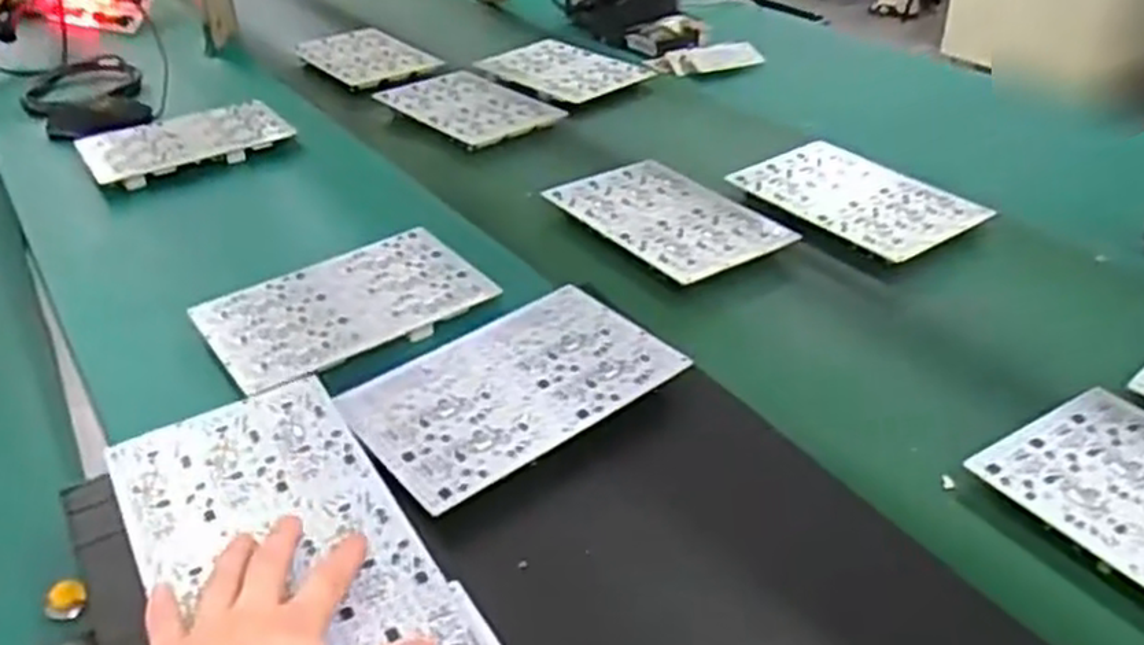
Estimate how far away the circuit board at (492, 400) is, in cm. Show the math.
Opposite edges: (380, 462), (627, 318)
True size ≈ 19.4 cm
Size in the image = √((627 - 380)² + (462 - 318)²) = 286 px
Focal length ≈ 910 px
Depth = focal length · true size / size in the image = 910 · 19.4 / 286 = 61.7 cm
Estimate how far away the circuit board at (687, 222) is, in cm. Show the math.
Opposite edges: (542, 193), (800, 238)
True size ≈ 24.0 cm
Size in the image = √((800 - 542)² + (238 - 193)²) = 262 px
Depth = focal length · true size / size in the image = 910 · 24.0 / 262 = 83.4 cm
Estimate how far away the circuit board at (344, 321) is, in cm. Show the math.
Opposite edges: (215, 356), (473, 266)
True size ≈ 21.7 cm
Size in the image = √((473 - 215)² + (356 - 266)²) = 273 px
Depth = focal length · true size / size in the image = 910 · 21.7 / 273 = 72.3 cm
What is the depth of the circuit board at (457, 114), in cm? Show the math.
Opposite edges: (372, 95), (567, 115)
True size ≈ 23.0 cm
Size in the image = √((567 - 372)² + (115 - 95)²) = 196 px
Depth = focal length · true size / size in the image = 910 · 23.0 / 196 = 106.8 cm
